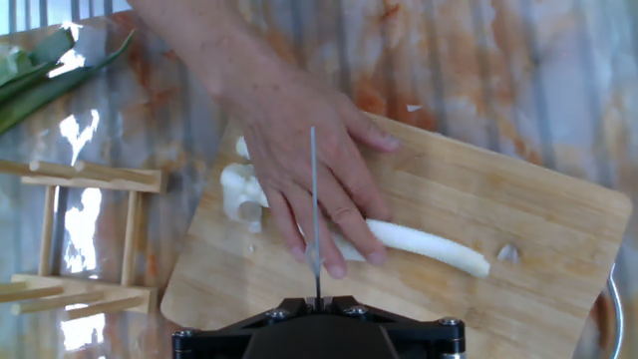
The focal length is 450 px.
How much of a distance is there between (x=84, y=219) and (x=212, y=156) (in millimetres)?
153

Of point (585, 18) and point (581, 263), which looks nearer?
point (581, 263)

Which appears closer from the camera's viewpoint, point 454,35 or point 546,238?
point 546,238

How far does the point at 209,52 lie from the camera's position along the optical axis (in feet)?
1.03

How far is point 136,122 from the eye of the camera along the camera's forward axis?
46.1cm

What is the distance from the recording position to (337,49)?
0.42m

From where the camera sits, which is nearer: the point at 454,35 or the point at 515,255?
the point at 515,255

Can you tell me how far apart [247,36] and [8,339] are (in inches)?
16.46

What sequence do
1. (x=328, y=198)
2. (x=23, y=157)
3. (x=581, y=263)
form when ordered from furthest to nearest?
1. (x=23, y=157)
2. (x=581, y=263)
3. (x=328, y=198)

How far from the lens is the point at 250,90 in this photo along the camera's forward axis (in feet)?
1.03

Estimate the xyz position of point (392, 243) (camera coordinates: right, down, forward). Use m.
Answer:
(0.055, 0.046, 0.358)

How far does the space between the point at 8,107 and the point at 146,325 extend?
269mm

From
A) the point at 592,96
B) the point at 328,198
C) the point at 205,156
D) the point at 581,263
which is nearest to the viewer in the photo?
the point at 328,198

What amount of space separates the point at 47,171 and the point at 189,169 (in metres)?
0.12

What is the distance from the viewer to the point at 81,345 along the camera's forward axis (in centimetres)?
45.3

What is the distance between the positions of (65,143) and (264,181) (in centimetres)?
26.2

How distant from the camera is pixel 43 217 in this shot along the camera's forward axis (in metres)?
0.47

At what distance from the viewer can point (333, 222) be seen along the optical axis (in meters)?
0.37

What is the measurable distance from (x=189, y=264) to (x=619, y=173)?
0.38 m

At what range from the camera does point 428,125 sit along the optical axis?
1.313 feet

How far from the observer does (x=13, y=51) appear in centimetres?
46.7

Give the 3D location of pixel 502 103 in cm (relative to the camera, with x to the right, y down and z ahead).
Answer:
(15.5, -7.1, 38.8)

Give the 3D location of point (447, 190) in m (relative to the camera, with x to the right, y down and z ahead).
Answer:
(0.103, 0.004, 0.374)
